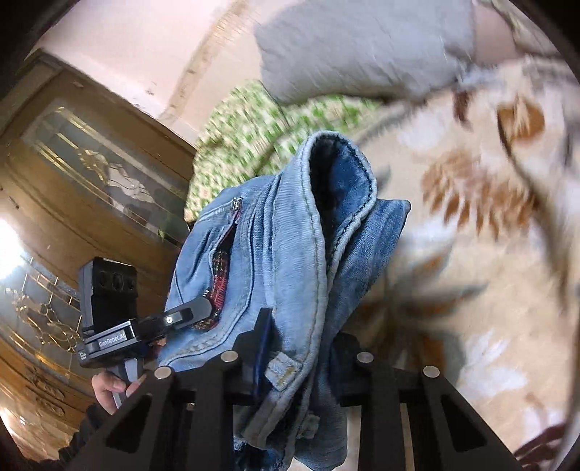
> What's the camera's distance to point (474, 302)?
Point (474, 302) appears at a camera distance of 13.1 centimetres.
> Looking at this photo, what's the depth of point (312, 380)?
Point (312, 380) sits 8.4 centimetres from the camera.
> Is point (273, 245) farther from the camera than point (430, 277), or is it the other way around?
Ranking point (273, 245) and point (430, 277) by depth, the farther comes out as point (430, 277).
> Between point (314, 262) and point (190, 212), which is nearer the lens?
In the comparison between point (190, 212) and point (314, 262), the closer to the camera is point (314, 262).
